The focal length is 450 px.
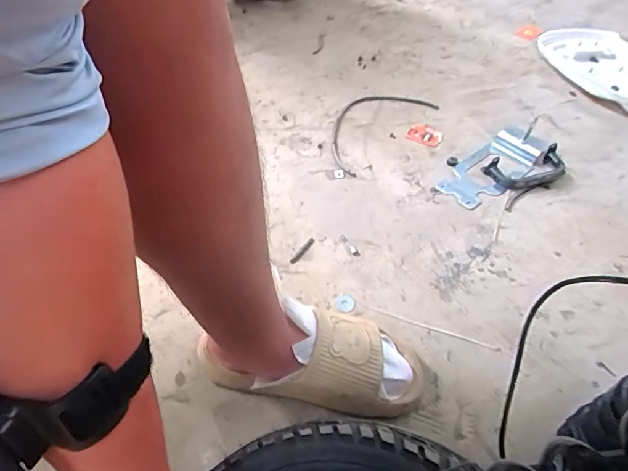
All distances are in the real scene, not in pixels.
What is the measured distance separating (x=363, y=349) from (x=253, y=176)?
29.0 cm

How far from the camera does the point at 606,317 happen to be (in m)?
0.701

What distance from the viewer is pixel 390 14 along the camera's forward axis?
1325 millimetres

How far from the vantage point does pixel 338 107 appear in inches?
39.55

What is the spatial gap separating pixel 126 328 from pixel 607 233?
0.840 metres

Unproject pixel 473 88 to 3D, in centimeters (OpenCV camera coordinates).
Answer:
(35.9, -33.2, 104.7)

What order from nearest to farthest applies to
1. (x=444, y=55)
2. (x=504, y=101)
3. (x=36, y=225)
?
(x=36, y=225) < (x=504, y=101) < (x=444, y=55)

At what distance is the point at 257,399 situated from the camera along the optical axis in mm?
561

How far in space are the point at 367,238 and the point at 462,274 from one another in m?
0.160

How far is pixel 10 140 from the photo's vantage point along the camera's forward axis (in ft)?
0.533

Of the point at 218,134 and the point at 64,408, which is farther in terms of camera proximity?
the point at 218,134

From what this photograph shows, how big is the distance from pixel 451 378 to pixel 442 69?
80.6cm

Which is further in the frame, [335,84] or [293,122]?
[335,84]

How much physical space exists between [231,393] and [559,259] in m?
0.581

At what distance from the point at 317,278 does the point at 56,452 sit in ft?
1.658

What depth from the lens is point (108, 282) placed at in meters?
0.213

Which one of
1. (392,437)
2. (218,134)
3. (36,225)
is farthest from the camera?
(392,437)

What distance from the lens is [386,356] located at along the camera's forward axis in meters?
0.570

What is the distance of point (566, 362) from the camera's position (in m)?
0.628

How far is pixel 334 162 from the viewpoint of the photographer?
88.7 centimetres

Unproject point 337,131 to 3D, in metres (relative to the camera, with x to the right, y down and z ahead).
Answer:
(0.048, -0.219, 0.952)

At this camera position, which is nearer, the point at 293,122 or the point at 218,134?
the point at 218,134

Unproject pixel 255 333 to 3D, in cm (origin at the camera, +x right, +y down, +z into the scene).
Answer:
(-6.1, 10.2, 46.5)
